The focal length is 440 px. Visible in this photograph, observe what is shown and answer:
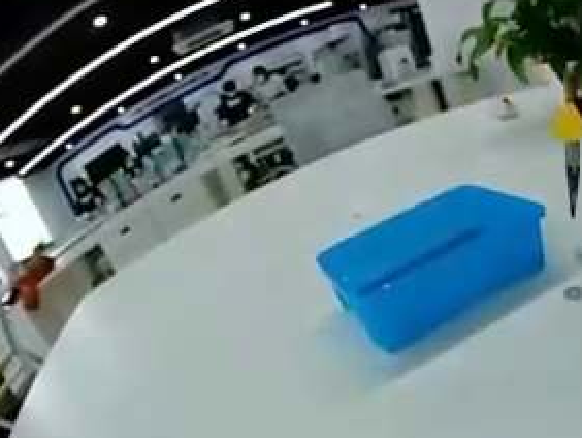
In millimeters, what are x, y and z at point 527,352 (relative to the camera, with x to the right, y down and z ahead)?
(148, 82, 237)

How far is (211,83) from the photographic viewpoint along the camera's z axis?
5.354m

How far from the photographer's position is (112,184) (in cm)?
530.3

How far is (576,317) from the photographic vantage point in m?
0.243

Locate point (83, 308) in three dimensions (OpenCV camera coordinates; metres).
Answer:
(-0.527, 0.174, 0.993)

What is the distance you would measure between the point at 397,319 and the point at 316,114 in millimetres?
1559

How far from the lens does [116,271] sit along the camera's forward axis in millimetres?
2717

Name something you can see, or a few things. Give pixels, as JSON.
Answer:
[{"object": "tweezers", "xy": [572, 186]}]

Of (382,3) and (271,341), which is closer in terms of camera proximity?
(271,341)

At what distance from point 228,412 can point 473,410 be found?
0.666 ft

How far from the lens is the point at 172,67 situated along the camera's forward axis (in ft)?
17.205

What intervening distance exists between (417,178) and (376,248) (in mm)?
304

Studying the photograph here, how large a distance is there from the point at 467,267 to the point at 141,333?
48.6 centimetres

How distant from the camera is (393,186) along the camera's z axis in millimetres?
671

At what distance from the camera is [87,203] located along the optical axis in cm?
525.8

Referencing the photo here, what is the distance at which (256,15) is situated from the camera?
17.116ft

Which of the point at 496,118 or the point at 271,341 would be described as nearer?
the point at 271,341

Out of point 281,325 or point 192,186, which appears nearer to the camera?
point 281,325
